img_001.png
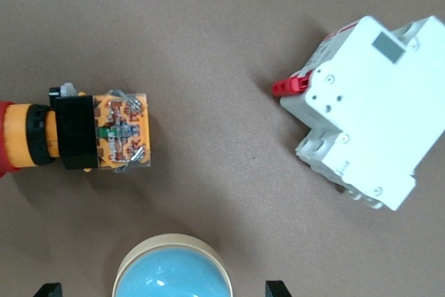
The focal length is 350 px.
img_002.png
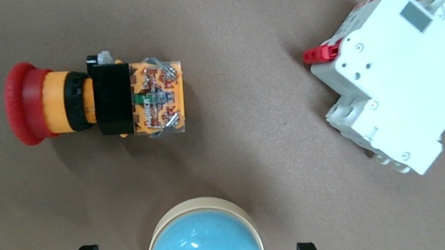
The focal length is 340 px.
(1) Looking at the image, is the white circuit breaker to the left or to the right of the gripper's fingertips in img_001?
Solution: right
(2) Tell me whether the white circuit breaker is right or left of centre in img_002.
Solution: right
